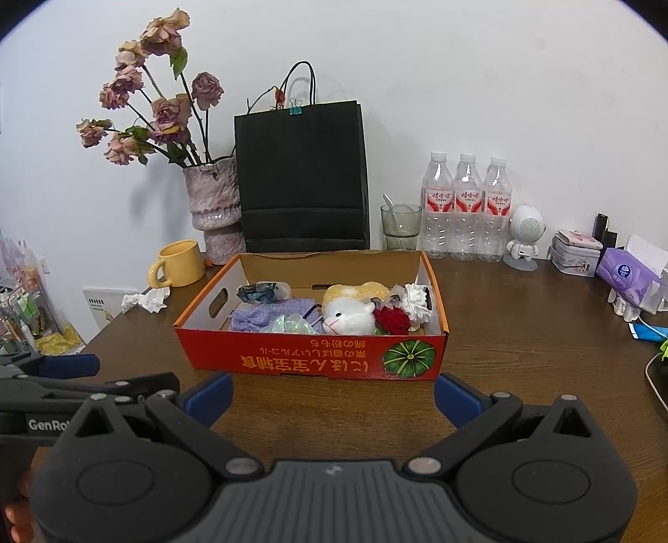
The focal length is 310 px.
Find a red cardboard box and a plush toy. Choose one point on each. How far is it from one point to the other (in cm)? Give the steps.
Red cardboard box: pixel (212, 347), depth: about 35.9 cm
Plush toy: pixel (346, 315), depth: about 36.3 cm
Offset across the image: about 16.9 cm
Depth offset = 36.3 - 35.9 = 0.4 cm
Distance = sqrt(offset across the image^2 + depth offset^2) = sqrt(16.9^2 + 0.4^2) = 16.9 cm
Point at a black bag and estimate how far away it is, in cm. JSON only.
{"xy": [300, 164], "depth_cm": 53.6}
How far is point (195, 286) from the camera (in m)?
0.609
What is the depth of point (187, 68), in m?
0.537
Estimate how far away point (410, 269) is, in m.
0.515
